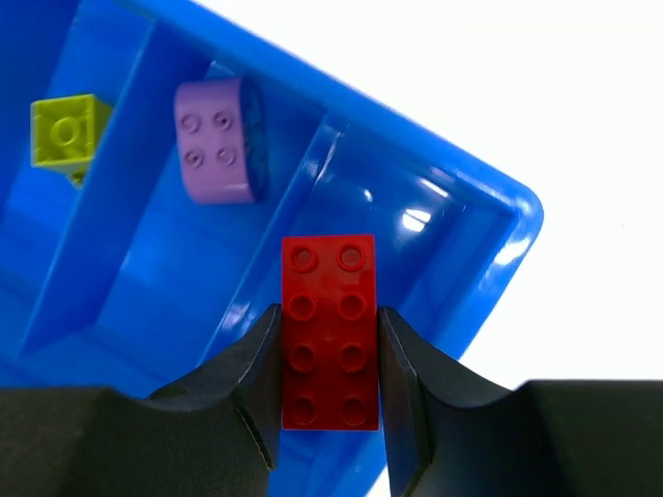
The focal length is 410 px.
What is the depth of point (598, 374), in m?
0.235
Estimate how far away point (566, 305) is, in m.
0.230
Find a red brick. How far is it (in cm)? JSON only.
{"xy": [332, 280], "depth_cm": 13.1}
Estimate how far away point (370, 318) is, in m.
0.129
